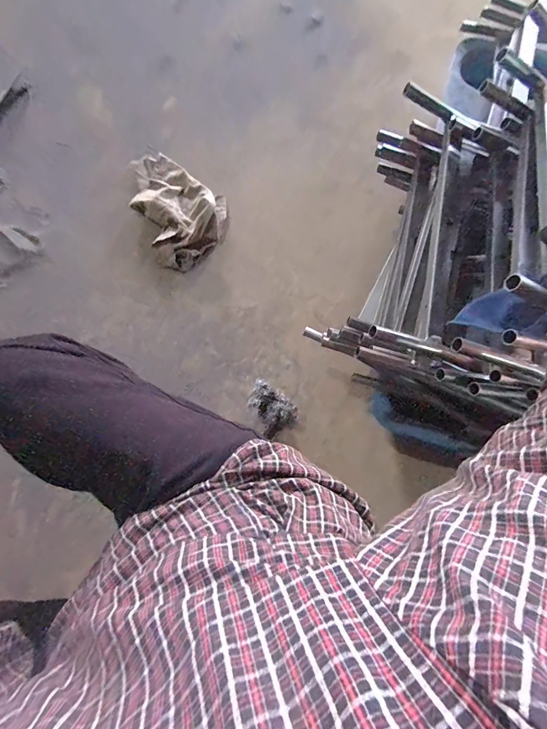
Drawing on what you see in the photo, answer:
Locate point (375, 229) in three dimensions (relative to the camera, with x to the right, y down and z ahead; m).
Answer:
(0.265, -0.351, 0.946)

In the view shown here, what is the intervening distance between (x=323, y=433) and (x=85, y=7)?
1.547 meters

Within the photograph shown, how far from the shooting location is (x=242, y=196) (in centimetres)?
102.4

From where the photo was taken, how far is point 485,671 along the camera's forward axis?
12.4 centimetres

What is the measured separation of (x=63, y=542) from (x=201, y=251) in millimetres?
807

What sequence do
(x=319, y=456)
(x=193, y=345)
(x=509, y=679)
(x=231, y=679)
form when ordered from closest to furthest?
(x=509, y=679) < (x=231, y=679) < (x=319, y=456) < (x=193, y=345)

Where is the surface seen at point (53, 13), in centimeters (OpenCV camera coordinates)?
(-69.2, -110.5, 116.4)

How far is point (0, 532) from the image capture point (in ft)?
2.716

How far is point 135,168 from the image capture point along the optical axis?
101.1 centimetres

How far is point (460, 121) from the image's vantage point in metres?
0.578

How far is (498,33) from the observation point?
924 mm

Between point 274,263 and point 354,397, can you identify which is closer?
point 354,397

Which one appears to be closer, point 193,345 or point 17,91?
point 193,345

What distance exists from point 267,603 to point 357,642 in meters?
0.056

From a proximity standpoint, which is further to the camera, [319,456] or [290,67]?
[290,67]

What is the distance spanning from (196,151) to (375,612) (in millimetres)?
1153

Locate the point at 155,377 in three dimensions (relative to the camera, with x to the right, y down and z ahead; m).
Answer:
(-0.297, 0.033, 0.915)

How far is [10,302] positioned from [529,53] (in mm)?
1473

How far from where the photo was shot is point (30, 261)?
3.282 feet

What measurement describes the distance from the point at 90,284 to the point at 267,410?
589mm

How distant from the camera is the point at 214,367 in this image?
0.916 metres

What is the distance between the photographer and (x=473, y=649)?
0.132 m

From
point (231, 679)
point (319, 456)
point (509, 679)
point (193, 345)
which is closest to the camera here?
point (509, 679)
